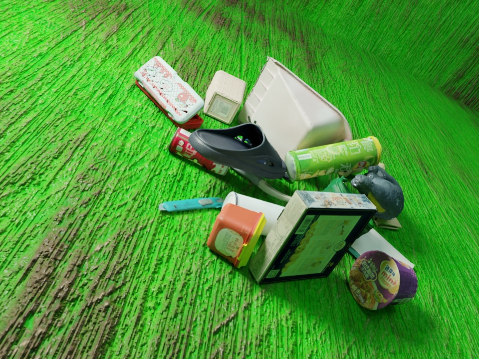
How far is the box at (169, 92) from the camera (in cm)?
108.4
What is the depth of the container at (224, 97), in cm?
120.1
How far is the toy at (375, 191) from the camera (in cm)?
113.0
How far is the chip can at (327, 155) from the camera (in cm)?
105.7
